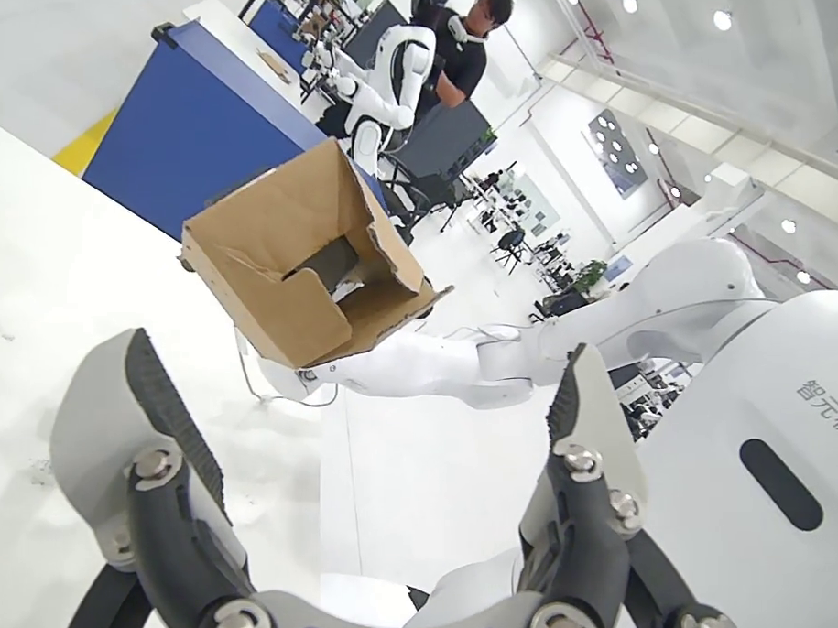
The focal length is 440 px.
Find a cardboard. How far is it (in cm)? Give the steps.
Location: (307, 233)
Edge pixels: (248, 183), (367, 350)
Size in pixels = sqrt((367 - 248)**2 + (350 - 183)**2) = 205 px
Actual size ~ 9.1 cm
Depth = focal length * actual size / size in pixels = 440 * 9.1 / 205 = 19.5 cm
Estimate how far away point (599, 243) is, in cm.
642.0
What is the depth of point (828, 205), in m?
4.130
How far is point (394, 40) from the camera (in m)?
2.099
